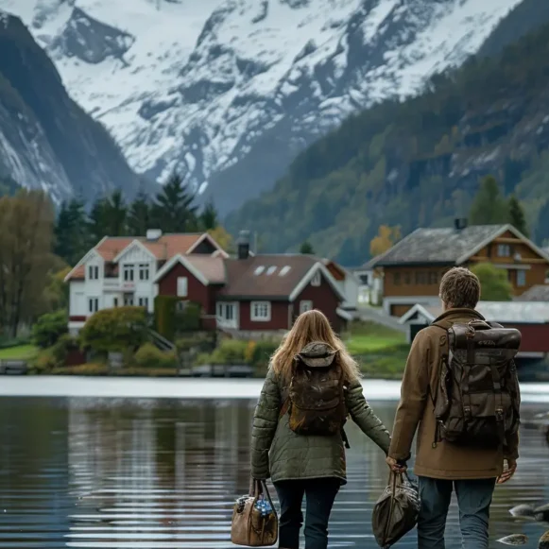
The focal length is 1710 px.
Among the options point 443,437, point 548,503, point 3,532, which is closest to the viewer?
point 443,437

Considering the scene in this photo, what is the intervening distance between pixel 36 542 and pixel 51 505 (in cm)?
428

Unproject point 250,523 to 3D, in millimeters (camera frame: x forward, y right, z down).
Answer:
(12640, -175, 1848)

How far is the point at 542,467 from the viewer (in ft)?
95.4

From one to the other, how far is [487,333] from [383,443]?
1.51 m

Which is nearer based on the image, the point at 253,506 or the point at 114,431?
the point at 253,506

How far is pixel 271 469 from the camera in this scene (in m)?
12.4

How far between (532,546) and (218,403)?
148 ft

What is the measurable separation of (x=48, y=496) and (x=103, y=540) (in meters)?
5.39

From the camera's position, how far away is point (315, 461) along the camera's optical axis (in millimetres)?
12315

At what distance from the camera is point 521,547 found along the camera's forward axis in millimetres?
16911

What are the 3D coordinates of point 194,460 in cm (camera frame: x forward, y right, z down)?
(3007, -141, 328)

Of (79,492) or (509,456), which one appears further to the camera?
(79,492)

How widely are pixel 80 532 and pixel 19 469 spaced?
9.72 meters

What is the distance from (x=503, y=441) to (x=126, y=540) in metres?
6.89

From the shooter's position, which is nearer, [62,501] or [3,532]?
[3,532]

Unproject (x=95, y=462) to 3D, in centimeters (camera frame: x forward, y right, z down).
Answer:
(2945, -308, 324)

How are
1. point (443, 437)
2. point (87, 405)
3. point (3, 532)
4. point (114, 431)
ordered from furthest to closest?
1. point (87, 405)
2. point (114, 431)
3. point (3, 532)
4. point (443, 437)

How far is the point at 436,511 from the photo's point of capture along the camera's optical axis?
11.9 metres

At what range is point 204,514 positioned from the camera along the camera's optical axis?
66.3ft

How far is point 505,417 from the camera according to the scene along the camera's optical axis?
37.3 ft

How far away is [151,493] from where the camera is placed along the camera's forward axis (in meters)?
23.3

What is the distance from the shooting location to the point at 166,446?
34.3 m
